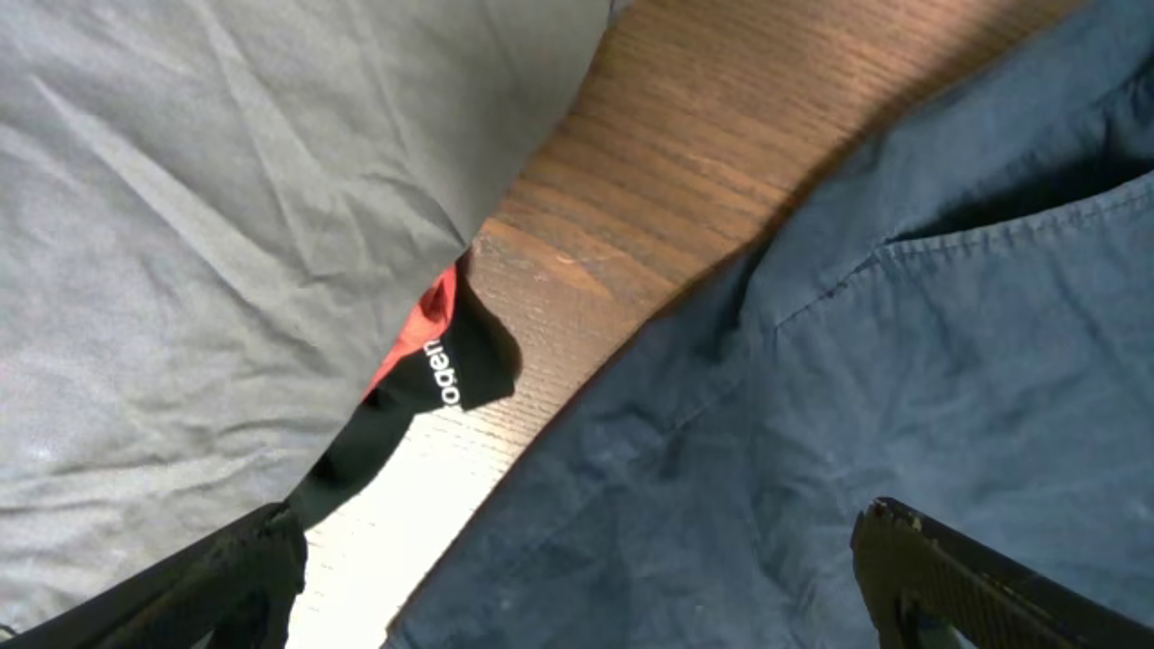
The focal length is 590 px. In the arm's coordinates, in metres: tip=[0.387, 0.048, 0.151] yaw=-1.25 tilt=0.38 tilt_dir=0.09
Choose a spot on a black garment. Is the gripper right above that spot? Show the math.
Black garment: pixel (458, 375)
Where the gripper would land: (545, 371)
Error right in the picture ≈ -0.035 m
Error up in the picture ≈ 0.002 m
Picture right, in the arm's axes = (cos(yaw), sin(yaw)) = (cos(-1.25), sin(-1.25)) = (0.315, -0.949)
Picture up, in the arm's axes = (-sin(yaw), cos(yaw)) = (0.949, 0.315)
Move = error right × picture right + error up × picture up = -0.035 × (0.315, -0.949) + 0.002 × (0.949, 0.315) = (-0.009, 0.034) m
Target = tip + move = (0.387, 0.048) + (-0.009, 0.034) = (0.378, 0.082) m
Length of the move = √((-0.009)² + 0.034²) = 0.035 m
Lined up (within 0.02 m)? 0.035 ≥ 0.02, so no
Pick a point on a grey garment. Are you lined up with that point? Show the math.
Grey garment: pixel (265, 150)
Where the gripper would land: (545, 371)
Error right in the picture ≈ -0.098 m
Error up in the picture ≈ 0.084 m
Picture right, in the arm's axes = (cos(yaw), sin(yaw)) = (cos(-1.25), sin(-1.25)) = (0.315, -0.949)
Picture up, in the arm's axes = (-sin(yaw), cos(yaw)) = (0.949, 0.315)
Move = error right × picture right + error up × picture up = -0.098 × (0.315, -0.949) + 0.084 × (0.949, 0.315) = (0.049, 0.119) m
Target = tip + move = (0.387, 0.048) + (0.049, 0.119) = (0.436, 0.167) m
Length of the move = √(0.049² + 0.119²) = 0.129 m
Lined up (within 0.02 m)? 0.129 ≥ 0.02, so no
